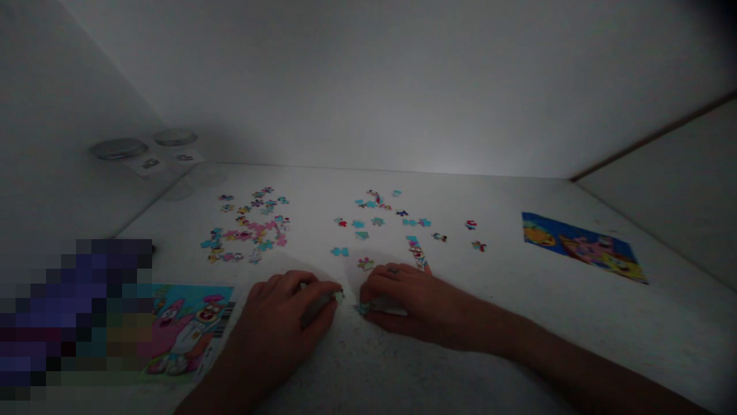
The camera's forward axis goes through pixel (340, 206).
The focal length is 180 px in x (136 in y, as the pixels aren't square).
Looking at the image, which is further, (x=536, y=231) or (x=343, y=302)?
(x=536, y=231)

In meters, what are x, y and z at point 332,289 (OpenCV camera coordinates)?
(-0.010, 0.136, 0.221)

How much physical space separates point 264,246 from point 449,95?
522mm

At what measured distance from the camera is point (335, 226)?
0.989ft

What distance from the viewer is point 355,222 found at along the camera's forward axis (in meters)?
0.308

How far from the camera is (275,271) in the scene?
0.243m

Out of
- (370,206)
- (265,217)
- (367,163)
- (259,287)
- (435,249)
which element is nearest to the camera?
(259,287)

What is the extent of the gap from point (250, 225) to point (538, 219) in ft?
1.714

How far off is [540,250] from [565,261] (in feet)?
0.107

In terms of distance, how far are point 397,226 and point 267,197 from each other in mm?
248

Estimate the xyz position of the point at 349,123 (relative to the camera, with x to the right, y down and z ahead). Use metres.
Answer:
(0.020, -0.239, 0.386)

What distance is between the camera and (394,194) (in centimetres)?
36.7

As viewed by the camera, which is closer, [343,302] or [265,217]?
[343,302]

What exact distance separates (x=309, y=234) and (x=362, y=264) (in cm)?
10.0

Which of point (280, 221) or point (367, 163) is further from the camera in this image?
point (367, 163)

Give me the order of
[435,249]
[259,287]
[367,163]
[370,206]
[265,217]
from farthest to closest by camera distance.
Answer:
[367,163] → [370,206] → [265,217] → [435,249] → [259,287]

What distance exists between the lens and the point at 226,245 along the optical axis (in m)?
0.264

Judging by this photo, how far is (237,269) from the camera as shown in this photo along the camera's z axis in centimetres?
24.1

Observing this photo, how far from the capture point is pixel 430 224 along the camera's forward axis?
1.041ft

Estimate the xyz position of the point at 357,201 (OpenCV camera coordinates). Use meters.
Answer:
(0.033, -0.013, 0.347)

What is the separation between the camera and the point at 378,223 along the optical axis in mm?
311

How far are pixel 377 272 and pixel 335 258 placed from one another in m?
0.068

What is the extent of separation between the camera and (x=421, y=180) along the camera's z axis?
0.390m
